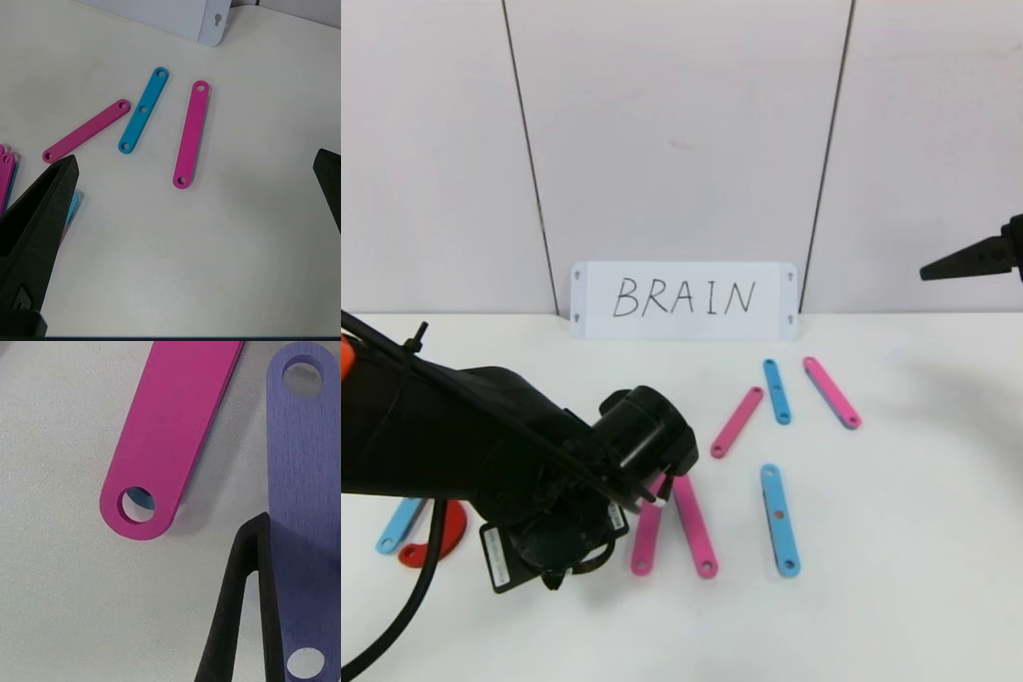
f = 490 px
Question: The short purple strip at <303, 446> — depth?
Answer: 113 mm

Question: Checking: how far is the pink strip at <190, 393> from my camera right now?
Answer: 126 mm

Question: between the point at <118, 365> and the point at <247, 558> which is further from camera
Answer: The point at <118, 365>

